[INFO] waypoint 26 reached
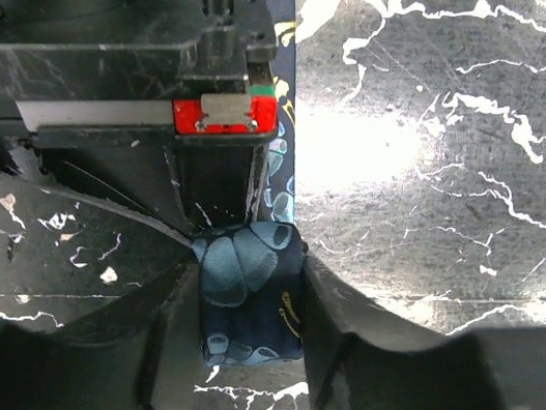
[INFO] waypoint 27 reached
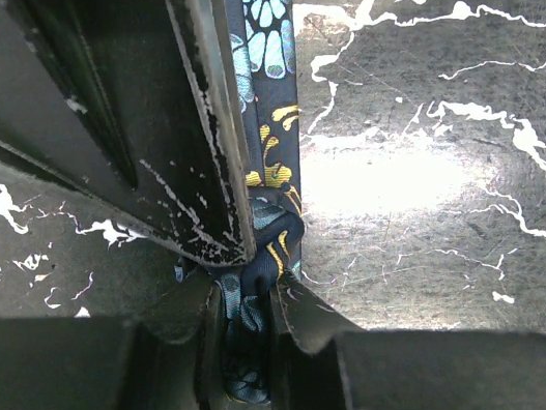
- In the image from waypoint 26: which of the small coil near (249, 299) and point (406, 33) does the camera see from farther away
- Point (406, 33)
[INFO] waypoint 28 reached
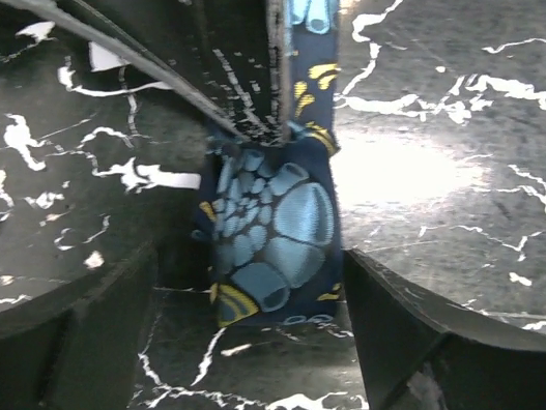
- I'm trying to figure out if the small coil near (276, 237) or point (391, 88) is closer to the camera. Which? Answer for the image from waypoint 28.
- The small coil near (276, 237)
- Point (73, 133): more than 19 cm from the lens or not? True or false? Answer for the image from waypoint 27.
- False
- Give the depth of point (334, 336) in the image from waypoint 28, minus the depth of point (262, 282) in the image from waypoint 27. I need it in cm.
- 4.0 cm
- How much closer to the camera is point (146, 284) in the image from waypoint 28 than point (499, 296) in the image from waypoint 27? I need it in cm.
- 2.3 cm
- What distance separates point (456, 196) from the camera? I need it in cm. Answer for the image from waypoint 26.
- 18.1 cm
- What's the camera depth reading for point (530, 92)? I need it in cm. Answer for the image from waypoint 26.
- 18.1 cm
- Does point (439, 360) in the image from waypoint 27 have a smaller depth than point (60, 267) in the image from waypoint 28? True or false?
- True
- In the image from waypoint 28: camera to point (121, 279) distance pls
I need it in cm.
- 11.1 cm
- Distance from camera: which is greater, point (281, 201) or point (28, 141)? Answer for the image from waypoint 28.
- Point (28, 141)
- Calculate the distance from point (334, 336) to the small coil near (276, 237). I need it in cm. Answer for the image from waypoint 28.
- 6.6 cm
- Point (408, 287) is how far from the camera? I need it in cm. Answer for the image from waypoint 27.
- 16.0 cm
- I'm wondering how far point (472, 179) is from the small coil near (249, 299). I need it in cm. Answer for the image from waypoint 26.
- 11.9 cm
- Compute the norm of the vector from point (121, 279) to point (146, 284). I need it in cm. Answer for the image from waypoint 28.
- 2.8 cm
